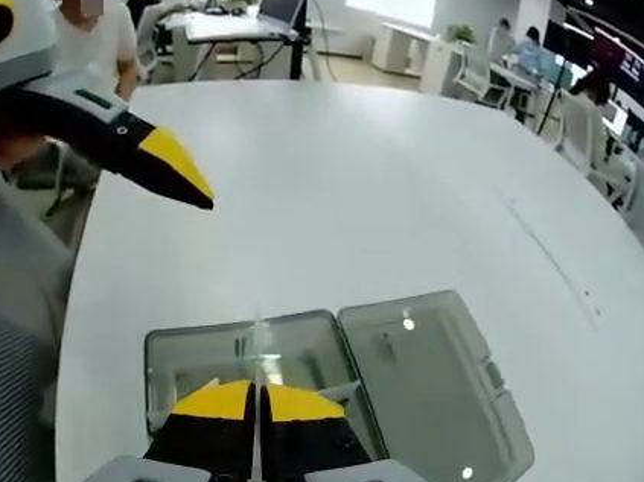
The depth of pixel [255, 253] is 28.1 cm.
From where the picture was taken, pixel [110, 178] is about 32.1 cm away.
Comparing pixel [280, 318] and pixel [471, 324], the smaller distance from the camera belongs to pixel [280, 318].
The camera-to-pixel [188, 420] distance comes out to 7.0 cm.
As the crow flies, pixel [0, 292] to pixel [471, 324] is 36.4 cm.
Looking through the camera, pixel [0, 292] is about 14.6 cm away.
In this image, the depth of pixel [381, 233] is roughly 33.4 cm.
